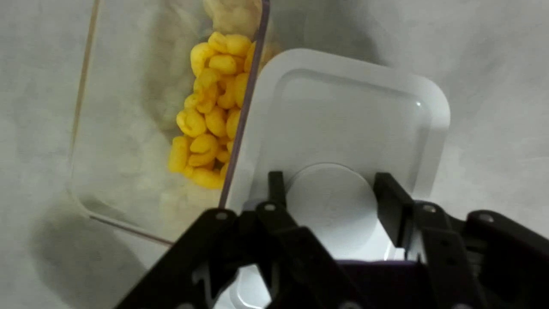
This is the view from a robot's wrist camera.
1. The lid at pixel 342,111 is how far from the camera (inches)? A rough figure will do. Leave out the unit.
7
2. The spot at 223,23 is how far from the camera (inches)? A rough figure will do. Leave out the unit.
13
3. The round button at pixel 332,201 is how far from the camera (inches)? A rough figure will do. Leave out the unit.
7
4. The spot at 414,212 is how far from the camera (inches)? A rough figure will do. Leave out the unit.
5
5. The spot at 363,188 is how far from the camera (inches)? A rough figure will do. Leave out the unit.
7
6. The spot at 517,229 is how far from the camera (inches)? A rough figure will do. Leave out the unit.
4
